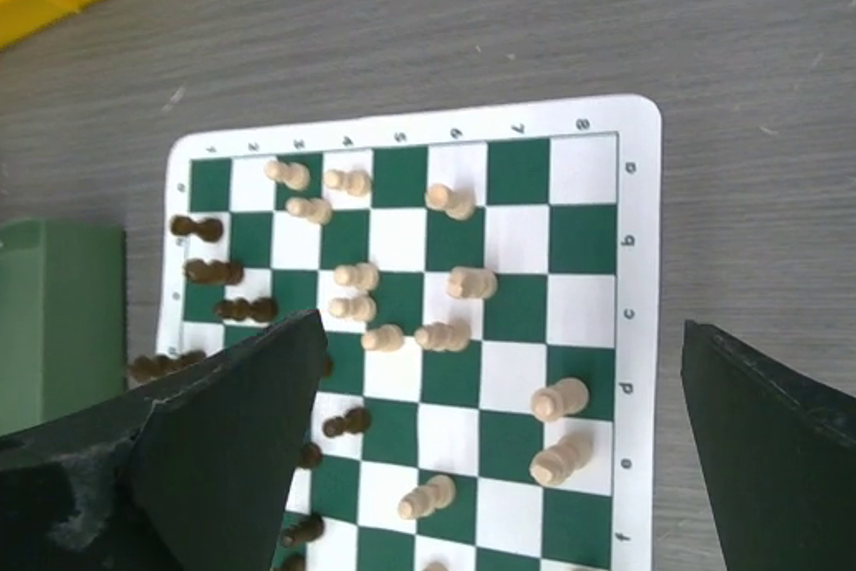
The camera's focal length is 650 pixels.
<question>Looking at this photo directly, which side of the picture is the green tray at column 50, row 273 on, right or left?
(A) right (B) left</question>
<answer>B</answer>
<question>Turned upside down by a half turn, would the image show the green tray at column 50, row 273 in its right half?
(A) yes (B) no</question>
<answer>A</answer>
